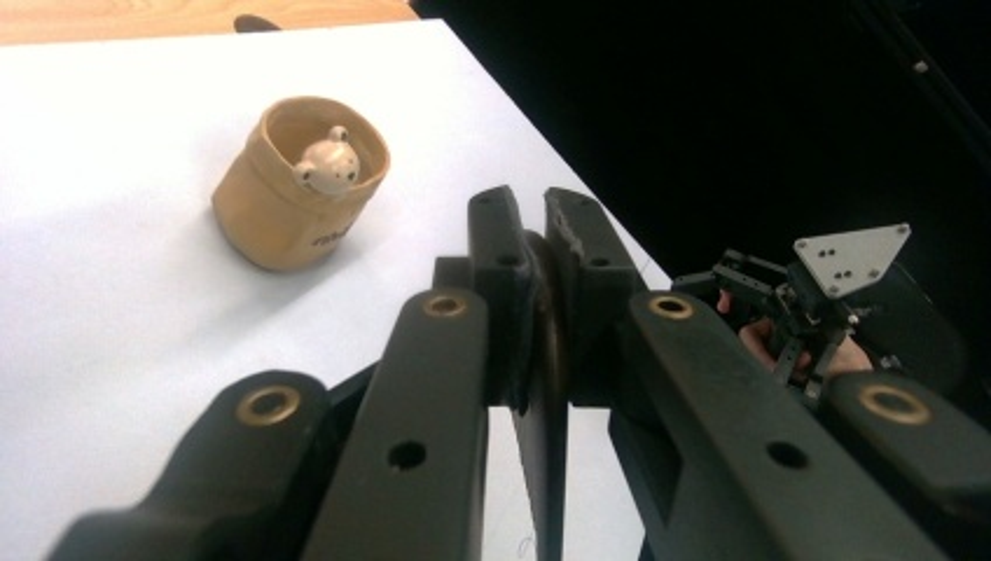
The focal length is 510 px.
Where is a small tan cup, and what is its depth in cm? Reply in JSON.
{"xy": [286, 223], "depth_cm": 27.7}
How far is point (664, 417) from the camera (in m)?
0.068
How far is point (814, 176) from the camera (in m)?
1.110
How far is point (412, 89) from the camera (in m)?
0.502
